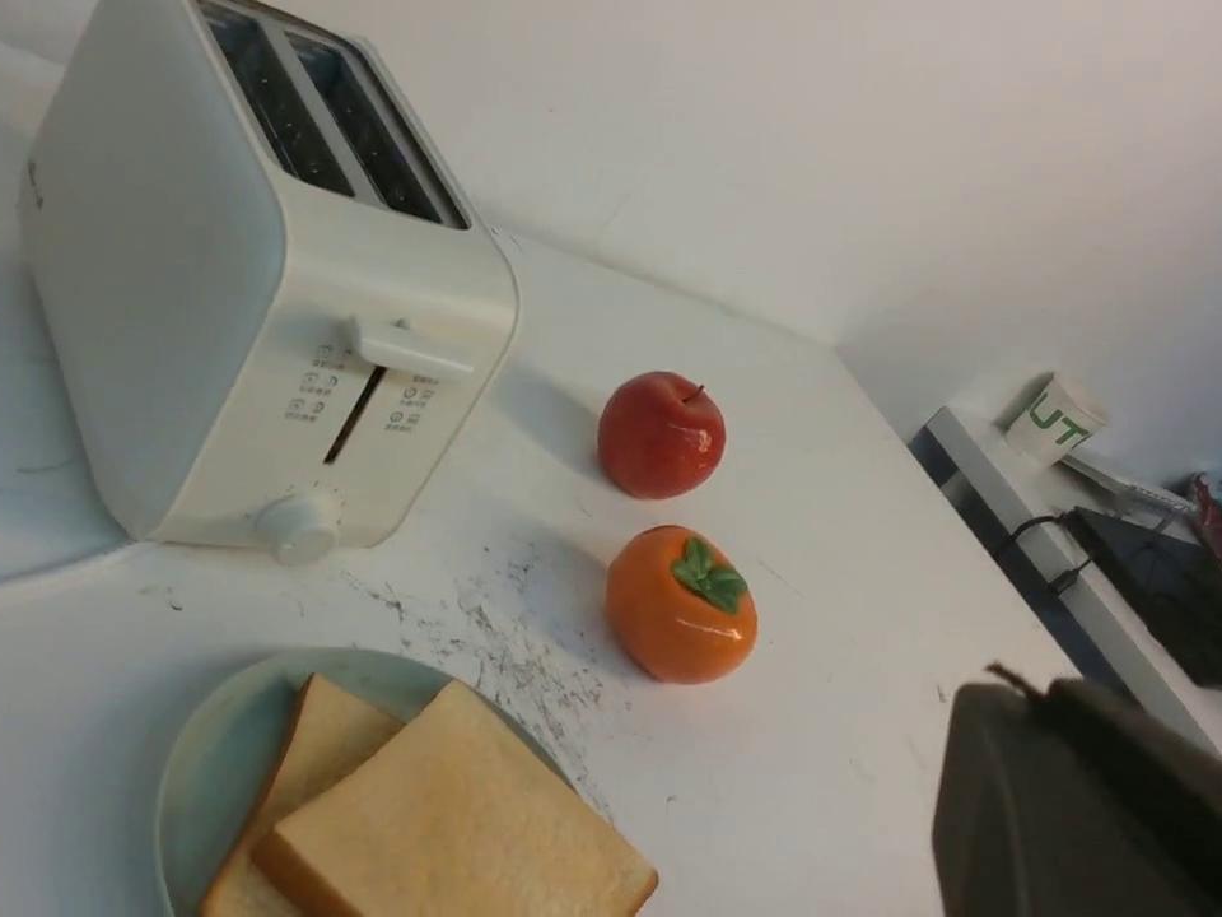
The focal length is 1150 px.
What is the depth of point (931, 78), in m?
0.98
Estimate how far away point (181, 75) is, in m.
0.43
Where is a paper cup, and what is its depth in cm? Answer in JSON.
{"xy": [1049, 419], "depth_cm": 134.8}
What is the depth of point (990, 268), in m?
1.19
